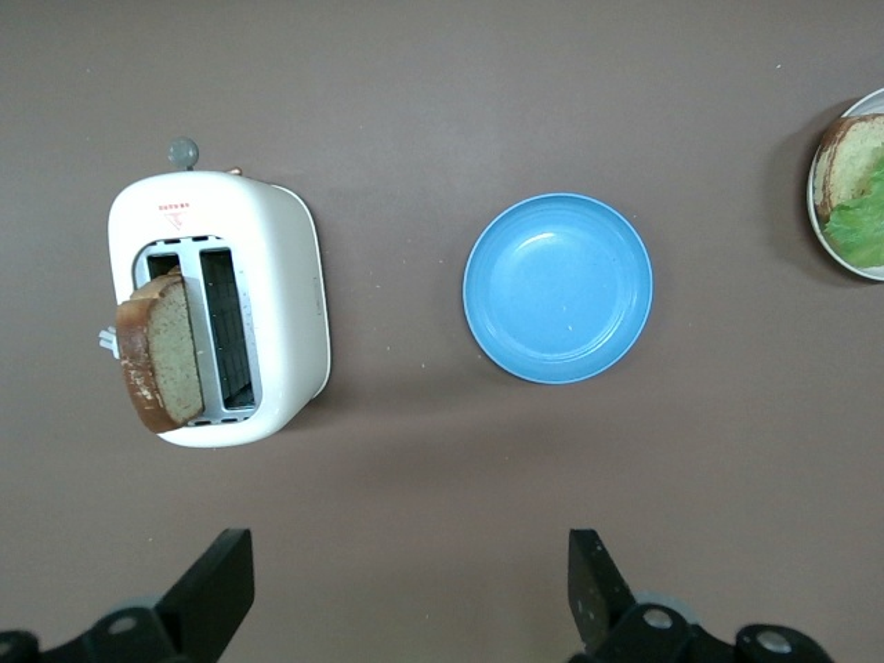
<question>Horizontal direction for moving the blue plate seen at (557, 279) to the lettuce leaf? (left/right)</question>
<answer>right</answer>
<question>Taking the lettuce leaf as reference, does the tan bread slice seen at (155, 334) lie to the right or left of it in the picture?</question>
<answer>left</answer>
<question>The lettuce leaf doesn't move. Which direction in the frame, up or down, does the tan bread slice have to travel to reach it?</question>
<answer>up</answer>
